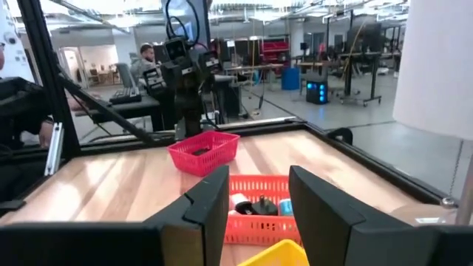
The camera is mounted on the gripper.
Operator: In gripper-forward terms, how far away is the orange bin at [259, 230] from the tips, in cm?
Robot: 15.5 centimeters.
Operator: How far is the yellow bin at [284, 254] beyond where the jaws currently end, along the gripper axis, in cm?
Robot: 9.4 centimeters.
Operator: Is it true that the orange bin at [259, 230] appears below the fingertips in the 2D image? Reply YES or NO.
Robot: YES.
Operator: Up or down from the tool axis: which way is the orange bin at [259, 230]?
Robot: Down.
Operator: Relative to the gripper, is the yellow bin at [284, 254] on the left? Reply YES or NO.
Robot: NO.
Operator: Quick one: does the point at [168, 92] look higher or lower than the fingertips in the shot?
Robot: Higher.
